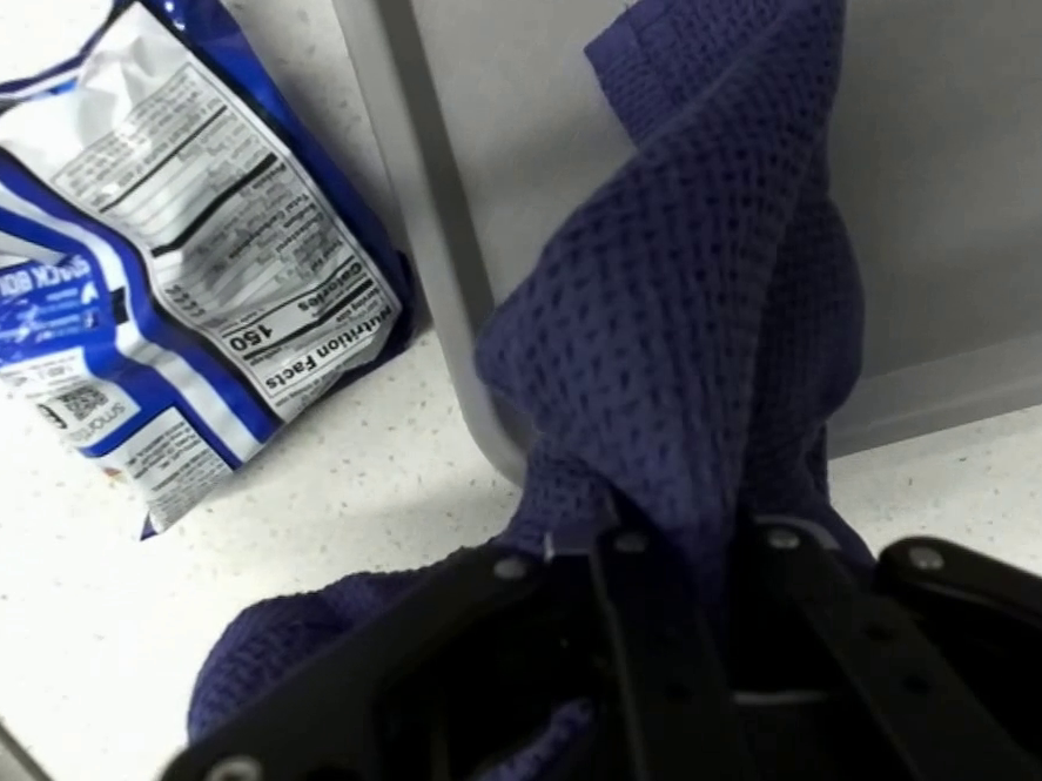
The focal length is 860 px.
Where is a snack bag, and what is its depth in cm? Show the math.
Location: (177, 236)
Edge pixels: (9, 81), (283, 427)
Apparent span = √((283 - 9)² + (427 - 81)²) = 441 px
Physical span ≈ 11.5 cm
Distance = focal length × physical span / apparent span = 860 × 11.5 / 441 = 22.4 cm
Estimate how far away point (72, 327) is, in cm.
23.5
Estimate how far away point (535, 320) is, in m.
0.139
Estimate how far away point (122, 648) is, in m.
0.345
